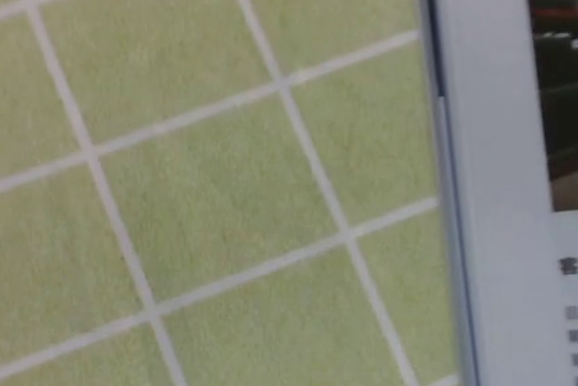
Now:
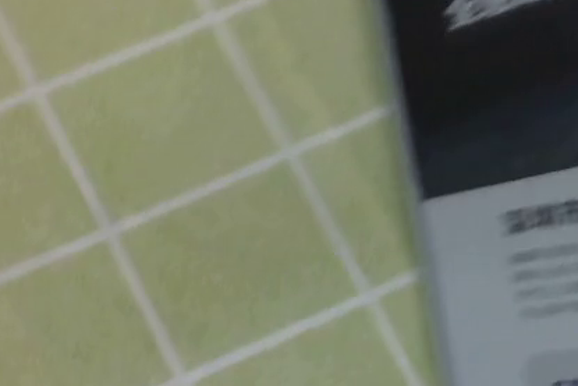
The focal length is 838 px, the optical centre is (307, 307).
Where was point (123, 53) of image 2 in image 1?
out of view
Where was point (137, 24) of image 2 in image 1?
out of view
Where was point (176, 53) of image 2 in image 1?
out of view
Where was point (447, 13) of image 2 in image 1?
out of view
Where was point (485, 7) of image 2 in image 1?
out of view
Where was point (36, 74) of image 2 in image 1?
out of view
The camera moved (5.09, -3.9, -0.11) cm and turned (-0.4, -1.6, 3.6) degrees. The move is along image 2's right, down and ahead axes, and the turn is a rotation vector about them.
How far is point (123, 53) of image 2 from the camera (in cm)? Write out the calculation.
Same point in image 1: out of view, so can't triangulate
Estimated depth ≈ 22.9 cm
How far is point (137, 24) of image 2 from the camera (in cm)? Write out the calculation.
Same point in image 1: out of view, so can't triangulate
Estimated depth ≈ 23.1 cm
